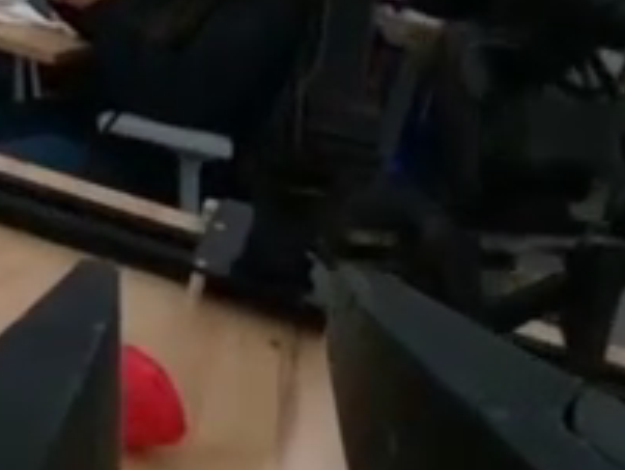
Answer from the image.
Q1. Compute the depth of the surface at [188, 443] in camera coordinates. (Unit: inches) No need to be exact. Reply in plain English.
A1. 22in from the camera.

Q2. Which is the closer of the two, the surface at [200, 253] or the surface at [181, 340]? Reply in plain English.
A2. Going with the surface at [181, 340].

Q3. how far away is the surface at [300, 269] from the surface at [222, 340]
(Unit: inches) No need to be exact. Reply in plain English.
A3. 4in

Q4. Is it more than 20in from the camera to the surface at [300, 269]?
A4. yep

